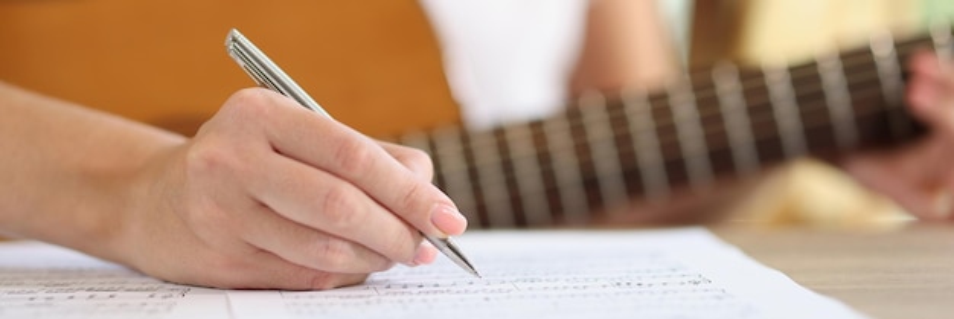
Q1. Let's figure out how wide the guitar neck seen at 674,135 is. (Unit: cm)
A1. 5 cm

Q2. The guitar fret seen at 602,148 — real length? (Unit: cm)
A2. 6 cm

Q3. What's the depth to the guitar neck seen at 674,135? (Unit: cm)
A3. 94 cm

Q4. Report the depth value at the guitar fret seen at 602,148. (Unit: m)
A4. 0.94 m

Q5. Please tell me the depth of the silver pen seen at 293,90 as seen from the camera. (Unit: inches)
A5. 24 in

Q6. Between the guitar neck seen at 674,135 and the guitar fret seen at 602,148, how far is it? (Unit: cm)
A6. 4 cm

